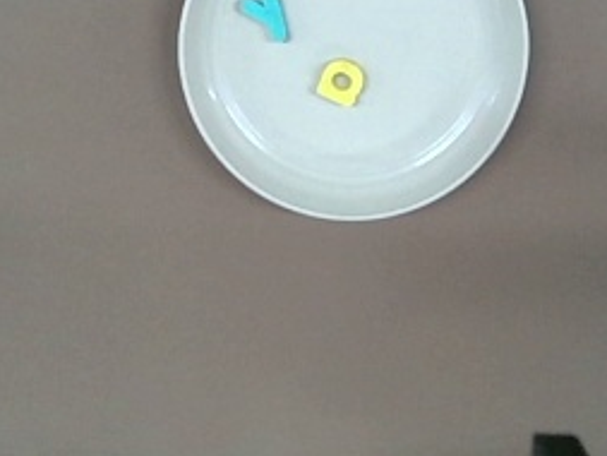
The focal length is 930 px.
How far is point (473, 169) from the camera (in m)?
0.543
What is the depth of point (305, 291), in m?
0.587
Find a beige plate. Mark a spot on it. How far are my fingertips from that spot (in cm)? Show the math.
Where the fingertips would meet: pixel (266, 454), depth ≈ 16.4 cm
Beige plate: pixel (430, 56), depth ≈ 54.7 cm
Forward = object depth − fingertip depth = 54.7 − 16.4 = 38.3 cm
Right of the fingertips ≈ 7.1 cm
Down from the fingertips ≈ -9.5 cm
Straight-line distance = √(forward² + right² + down²) = √(38.3² + 7.1² + (-9.5)²) = 40.1 cm
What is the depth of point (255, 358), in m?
0.598
